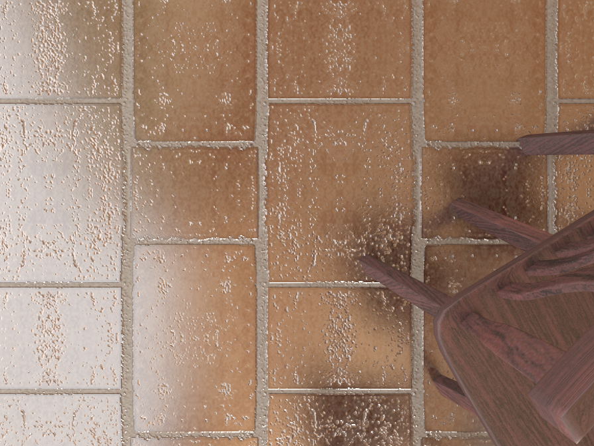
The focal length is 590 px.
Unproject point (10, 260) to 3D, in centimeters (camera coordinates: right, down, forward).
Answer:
(-81, 11, 165)

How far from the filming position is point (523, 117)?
1675 millimetres

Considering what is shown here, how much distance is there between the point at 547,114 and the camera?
1676 mm

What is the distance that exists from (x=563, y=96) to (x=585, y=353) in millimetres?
1483

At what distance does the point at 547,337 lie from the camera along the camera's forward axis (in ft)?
2.69

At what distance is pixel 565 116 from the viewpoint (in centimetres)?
168

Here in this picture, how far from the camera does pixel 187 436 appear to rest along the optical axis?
1.66 metres

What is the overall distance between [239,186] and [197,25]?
470mm

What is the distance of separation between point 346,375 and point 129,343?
62cm

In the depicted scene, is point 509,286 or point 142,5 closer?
point 509,286

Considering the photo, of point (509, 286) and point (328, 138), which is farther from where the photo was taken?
point (328, 138)

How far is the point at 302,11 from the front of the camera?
1.66 meters

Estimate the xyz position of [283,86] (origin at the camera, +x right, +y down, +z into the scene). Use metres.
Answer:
(-0.04, -0.39, 1.66)

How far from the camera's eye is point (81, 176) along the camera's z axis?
165cm

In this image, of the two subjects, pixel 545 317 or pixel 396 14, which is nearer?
pixel 545 317

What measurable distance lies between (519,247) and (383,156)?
533 mm

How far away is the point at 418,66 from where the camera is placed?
167 centimetres

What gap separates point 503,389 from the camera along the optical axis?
0.82m

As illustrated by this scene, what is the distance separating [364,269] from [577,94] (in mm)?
779

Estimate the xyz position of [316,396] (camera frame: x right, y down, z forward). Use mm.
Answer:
(54, 489, 1671)

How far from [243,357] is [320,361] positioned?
22 centimetres
